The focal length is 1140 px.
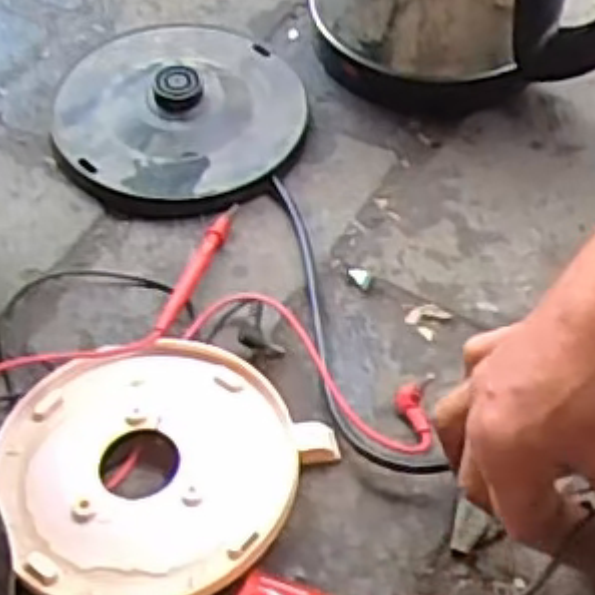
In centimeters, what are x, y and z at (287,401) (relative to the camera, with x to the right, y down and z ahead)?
(-0.5, 5.0, 55.5)

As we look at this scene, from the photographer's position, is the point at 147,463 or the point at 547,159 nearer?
the point at 147,463

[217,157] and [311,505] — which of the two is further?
[217,157]

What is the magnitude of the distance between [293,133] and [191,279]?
0.118 metres

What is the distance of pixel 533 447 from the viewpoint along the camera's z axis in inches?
15.43

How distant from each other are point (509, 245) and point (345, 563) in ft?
0.697

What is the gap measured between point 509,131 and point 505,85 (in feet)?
0.126

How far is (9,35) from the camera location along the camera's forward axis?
765mm

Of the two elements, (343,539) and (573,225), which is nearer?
(343,539)

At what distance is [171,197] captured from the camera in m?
0.646

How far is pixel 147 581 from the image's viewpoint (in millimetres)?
490

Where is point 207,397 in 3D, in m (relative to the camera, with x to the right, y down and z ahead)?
(-0.043, 0.048, 0.552)

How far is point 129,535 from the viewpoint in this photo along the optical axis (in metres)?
0.504

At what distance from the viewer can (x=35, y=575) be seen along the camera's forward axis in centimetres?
49.7

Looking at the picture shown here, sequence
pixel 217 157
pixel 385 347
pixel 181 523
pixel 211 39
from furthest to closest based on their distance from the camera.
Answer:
pixel 211 39, pixel 217 157, pixel 385 347, pixel 181 523

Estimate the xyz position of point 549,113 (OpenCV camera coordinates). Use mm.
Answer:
(155, -113, 699)

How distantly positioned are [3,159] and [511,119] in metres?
0.311

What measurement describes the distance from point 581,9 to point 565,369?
45.3 cm

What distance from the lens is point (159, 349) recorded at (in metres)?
0.576

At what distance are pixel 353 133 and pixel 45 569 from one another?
0.323 m

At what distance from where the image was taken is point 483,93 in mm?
715

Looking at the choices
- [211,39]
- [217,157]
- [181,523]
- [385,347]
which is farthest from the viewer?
[211,39]

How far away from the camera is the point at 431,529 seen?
52.6cm
